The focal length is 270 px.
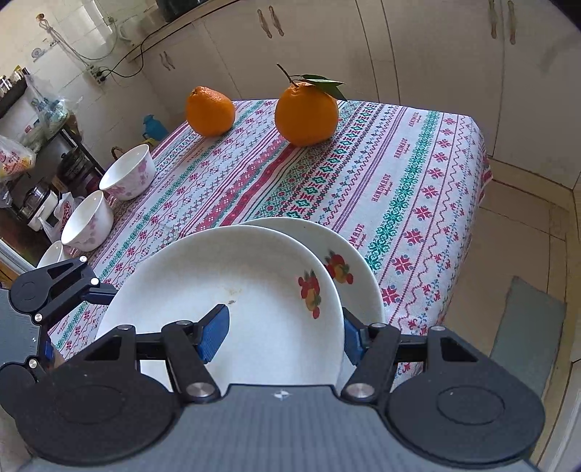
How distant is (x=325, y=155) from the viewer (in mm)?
311

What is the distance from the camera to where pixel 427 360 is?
0.067 metres

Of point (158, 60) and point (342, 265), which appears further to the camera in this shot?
point (158, 60)

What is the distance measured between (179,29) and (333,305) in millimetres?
1563

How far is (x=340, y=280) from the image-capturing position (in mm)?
187

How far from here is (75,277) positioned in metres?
0.189

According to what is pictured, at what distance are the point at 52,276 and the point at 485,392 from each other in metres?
0.285

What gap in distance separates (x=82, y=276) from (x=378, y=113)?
1.322 ft

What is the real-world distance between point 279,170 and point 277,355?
0.761 ft

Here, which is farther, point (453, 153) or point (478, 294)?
point (478, 294)

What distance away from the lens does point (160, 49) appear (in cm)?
118.6

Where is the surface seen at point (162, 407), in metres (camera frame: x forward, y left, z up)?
(0.048, 0.026, -0.035)

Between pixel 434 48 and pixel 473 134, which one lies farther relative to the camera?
pixel 434 48

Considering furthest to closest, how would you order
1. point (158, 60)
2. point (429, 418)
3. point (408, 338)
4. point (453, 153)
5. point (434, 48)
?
point (158, 60) → point (434, 48) → point (453, 153) → point (408, 338) → point (429, 418)

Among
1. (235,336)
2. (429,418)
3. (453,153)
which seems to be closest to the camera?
(429,418)

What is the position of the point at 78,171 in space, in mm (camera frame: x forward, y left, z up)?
(1260, 1238, 475)

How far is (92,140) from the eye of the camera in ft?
4.570

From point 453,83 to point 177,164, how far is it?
0.864 m

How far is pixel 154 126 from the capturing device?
153.8 centimetres

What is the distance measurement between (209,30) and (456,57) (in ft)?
3.510

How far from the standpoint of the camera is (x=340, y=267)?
0.187 m

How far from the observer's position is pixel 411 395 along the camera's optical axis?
0.052 metres

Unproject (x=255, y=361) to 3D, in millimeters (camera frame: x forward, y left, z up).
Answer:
(148, 15, -66)
